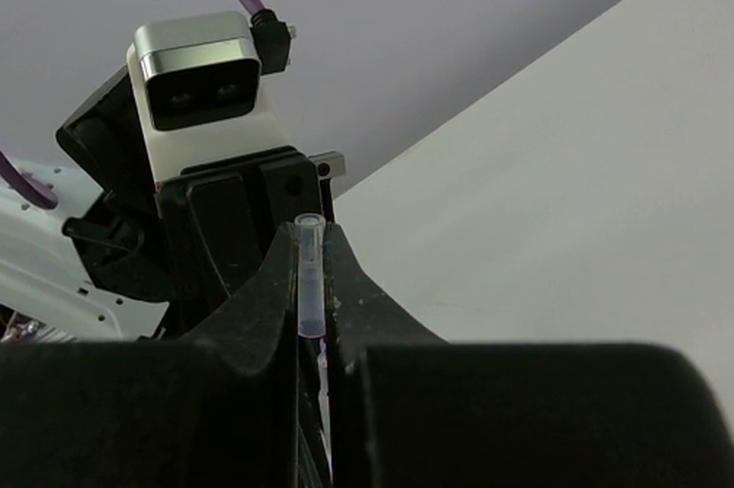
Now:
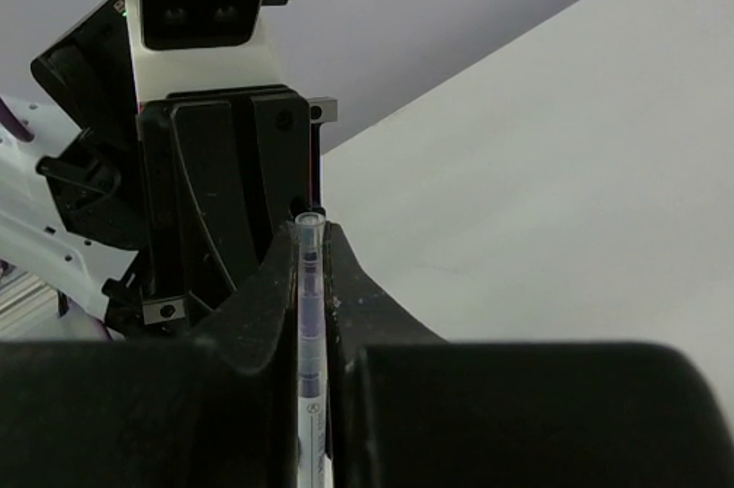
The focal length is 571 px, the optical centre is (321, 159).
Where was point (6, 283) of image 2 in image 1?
[42, 336]
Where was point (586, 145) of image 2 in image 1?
[598, 175]
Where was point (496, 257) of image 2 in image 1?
[515, 293]
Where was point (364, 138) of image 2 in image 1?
[380, 176]
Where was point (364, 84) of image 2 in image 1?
[377, 122]
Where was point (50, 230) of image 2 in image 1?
[83, 291]
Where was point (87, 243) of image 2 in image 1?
[119, 301]
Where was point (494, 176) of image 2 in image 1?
[510, 210]
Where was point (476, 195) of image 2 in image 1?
[492, 230]
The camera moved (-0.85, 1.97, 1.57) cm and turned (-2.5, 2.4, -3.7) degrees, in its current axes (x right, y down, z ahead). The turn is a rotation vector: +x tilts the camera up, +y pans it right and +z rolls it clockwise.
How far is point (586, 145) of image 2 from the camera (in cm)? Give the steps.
Match in image 1: (598, 175)
Lens distortion: small
With the camera's turn undone = (598, 175) rotated by (2.5, -2.4, 3.7) degrees = (568, 167)
Disparity in y = 167 − 145 = 22 px
Pixels from centre = 167 − 159 = 8 px
Depth = (focal length × move down − pixels from centre × move ahead) ÷ disparity = (571 × 1.97 − 8 × 1.57) ÷ 22 = (1124.87 − 12.56) ÷ 22 = 1112.31 ÷ 22 = 50.6 cm
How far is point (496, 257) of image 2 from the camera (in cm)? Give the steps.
Match in image 1: (515, 293)
Lens distortion: small
With the camera's turn undone = (515, 293) rotated by (2.5, -2.4, 3.7) degrees = (479, 277)
Disparity in y = 277 − 257 = 20 px
Pixels from centre = 277 − 159 = 118 px
Depth = (focal length × move down − pixels from centre × move ahead) ÷ disparity = (571 × 1.97 − 118 × 1.57) ÷ 20 = (1124.87 − 185.26) ÷ 20 = 939.61 ÷ 20 = 47.0 cm
